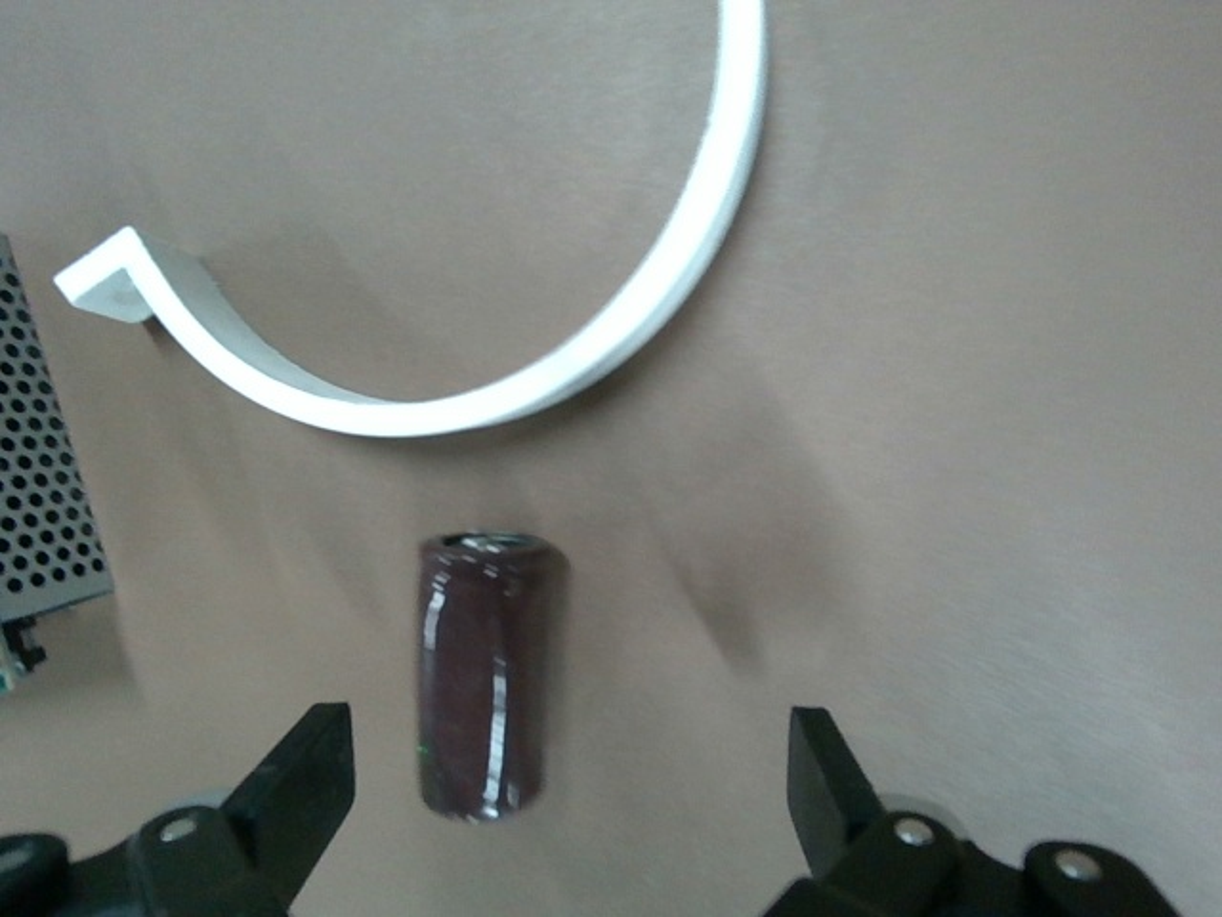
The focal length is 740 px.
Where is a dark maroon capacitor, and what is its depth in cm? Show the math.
Pixel: (489, 583)
Edges: (482, 821), (493, 534)
Apparent span = sqrt((493 - 482)**2 + (821 - 534)**2) = 287 px
Physical span ~ 6.5 cm
Depth = focal length * physical span / apparent span = 740 * 6.5 / 287 = 16.8 cm
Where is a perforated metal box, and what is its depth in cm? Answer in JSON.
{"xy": [52, 562], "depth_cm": 19.8}
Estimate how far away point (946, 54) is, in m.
0.155
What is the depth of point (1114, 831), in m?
0.164
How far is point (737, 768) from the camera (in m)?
0.180
